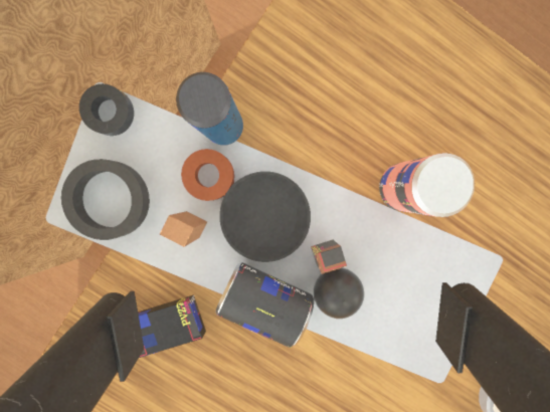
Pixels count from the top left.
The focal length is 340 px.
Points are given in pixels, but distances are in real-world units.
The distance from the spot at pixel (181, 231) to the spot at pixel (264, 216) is 12.0 centimeters.
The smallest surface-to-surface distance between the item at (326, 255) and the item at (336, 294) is 0.5 centimeters.
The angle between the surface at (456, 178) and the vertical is 90°.
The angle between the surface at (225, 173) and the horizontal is 0°.
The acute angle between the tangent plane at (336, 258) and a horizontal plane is 0°.
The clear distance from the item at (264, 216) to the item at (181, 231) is 2.0 centimeters.
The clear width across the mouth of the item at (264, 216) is 11.4 centimeters.
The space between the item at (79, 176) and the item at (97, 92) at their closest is 3.3 centimeters.
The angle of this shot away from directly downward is 2°.
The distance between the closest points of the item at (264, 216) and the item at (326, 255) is 1.5 centimeters.
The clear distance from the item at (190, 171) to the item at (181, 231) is 2.4 centimeters.
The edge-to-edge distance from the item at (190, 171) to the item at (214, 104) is 1.0 centimeters.
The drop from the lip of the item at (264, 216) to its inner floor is 1.6 centimeters.
